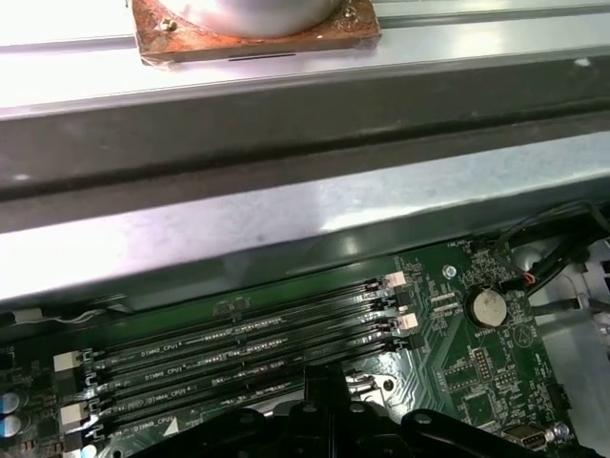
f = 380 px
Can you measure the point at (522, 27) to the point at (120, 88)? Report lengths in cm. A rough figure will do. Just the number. 30
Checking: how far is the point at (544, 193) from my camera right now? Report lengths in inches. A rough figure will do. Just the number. 2
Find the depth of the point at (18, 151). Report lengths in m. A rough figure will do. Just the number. 0.04
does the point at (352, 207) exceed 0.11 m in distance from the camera No.
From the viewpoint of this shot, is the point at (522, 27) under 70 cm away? Yes.
